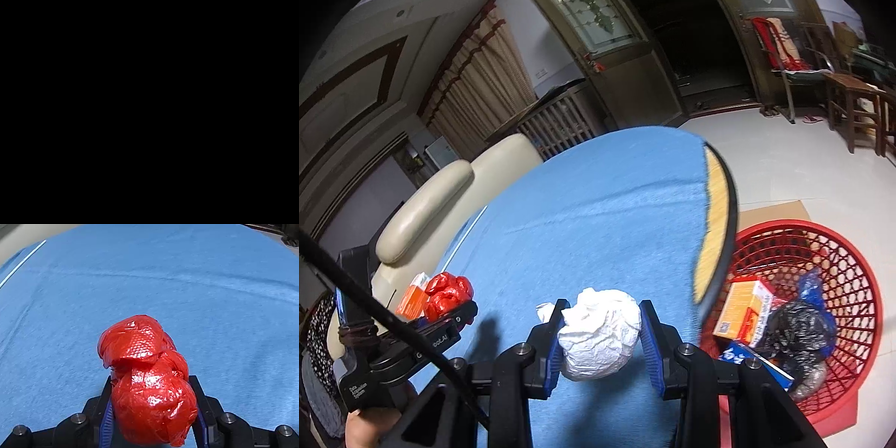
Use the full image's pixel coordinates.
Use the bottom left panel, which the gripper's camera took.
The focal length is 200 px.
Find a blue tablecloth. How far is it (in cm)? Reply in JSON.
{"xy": [182, 289], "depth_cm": 29.4}
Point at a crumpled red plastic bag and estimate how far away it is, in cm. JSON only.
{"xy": [149, 379], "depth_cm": 8.5}
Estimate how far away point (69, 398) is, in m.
0.193
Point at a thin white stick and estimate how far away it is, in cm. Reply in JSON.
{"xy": [11, 273], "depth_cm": 44.5}
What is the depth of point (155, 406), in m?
0.077
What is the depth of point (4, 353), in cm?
24.7
